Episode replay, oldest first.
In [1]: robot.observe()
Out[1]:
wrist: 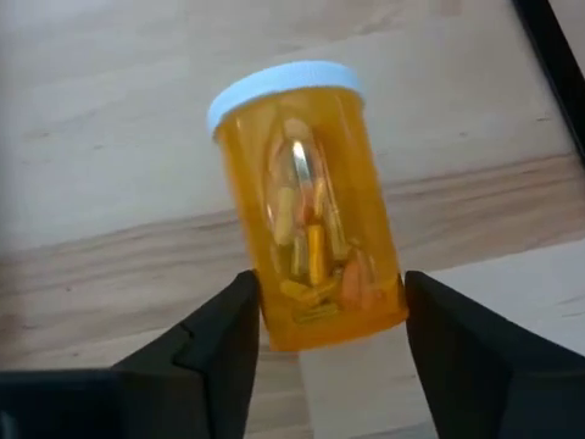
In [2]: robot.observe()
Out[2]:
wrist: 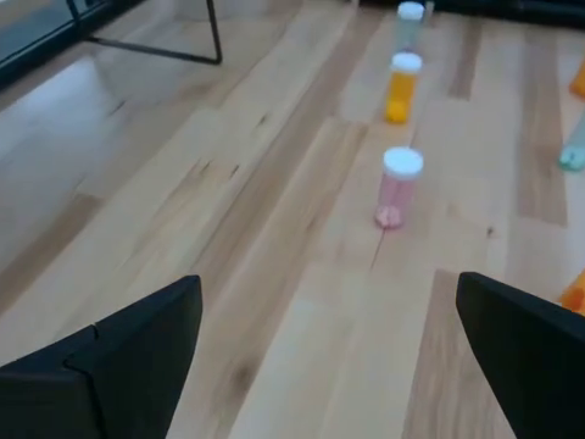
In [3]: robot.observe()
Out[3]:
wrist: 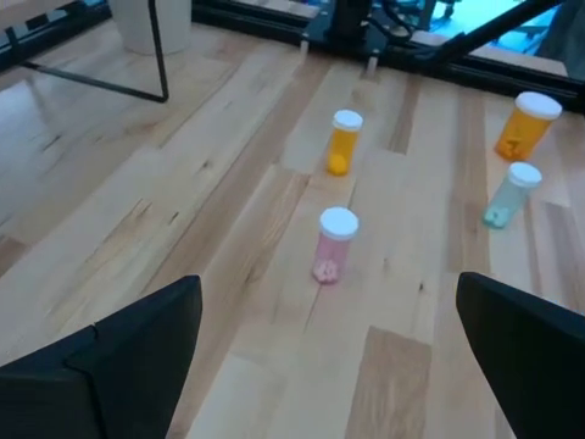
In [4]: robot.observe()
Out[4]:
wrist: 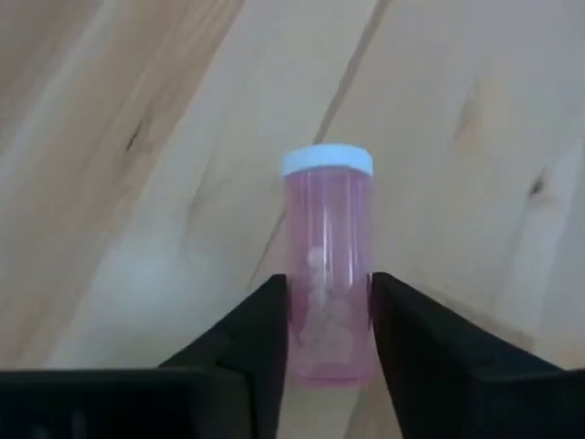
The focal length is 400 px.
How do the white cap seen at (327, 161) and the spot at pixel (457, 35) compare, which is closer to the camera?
The white cap seen at (327, 161).

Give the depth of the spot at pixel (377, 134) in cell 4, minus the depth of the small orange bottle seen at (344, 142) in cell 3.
-24.6 cm.

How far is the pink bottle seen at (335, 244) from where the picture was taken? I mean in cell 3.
27.3 cm.

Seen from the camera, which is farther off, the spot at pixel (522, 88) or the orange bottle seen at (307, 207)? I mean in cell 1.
The spot at pixel (522, 88).

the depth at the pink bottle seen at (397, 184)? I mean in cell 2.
26.8 cm.

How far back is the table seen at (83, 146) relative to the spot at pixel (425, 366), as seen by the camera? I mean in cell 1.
5.6 cm.

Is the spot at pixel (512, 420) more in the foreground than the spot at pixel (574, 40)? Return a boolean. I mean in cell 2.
True

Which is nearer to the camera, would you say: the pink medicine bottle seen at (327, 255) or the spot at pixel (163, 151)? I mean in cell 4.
The pink medicine bottle seen at (327, 255).

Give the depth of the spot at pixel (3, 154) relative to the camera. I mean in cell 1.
14.6 cm.

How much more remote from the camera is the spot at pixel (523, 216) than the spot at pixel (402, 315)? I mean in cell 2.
5.3 cm.

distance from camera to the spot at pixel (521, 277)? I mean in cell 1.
12.4 cm.

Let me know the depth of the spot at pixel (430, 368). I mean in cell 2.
23.5 cm.

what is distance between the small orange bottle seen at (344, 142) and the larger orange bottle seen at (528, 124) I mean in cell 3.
21.3 cm.

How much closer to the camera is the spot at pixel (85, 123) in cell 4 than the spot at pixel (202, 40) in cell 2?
38.9 cm.

